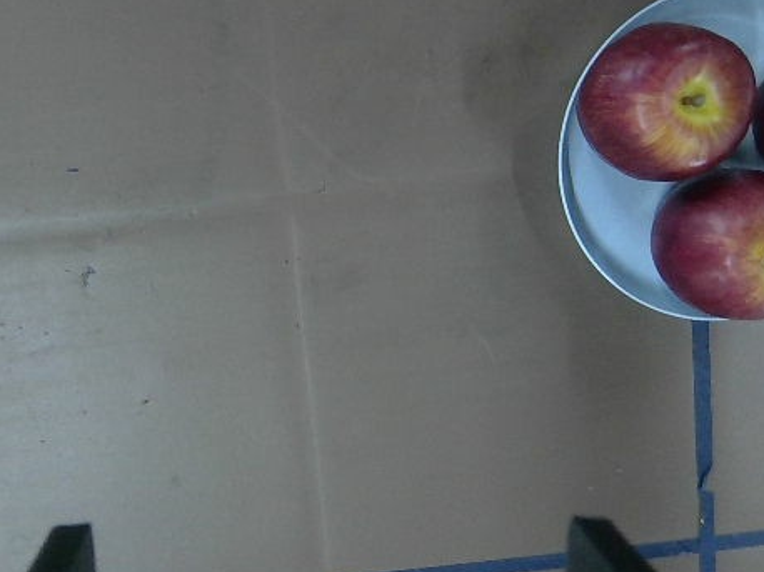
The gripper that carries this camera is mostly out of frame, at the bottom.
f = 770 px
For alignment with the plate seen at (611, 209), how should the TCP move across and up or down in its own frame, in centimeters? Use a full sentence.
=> The gripper should go 18.1 centimeters to the right and 6.1 centimeters up.
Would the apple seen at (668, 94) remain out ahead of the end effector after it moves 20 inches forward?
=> Nope.
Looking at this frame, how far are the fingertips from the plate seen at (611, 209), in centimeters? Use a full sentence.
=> The separation between the fingertips and the plate seen at (611, 209) measures 34.2 centimeters.
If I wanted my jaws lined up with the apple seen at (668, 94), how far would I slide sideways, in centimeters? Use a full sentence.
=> The lateral shift required before the jaws line up with the apple seen at (668, 94) is 17.6 centimeters to the right.
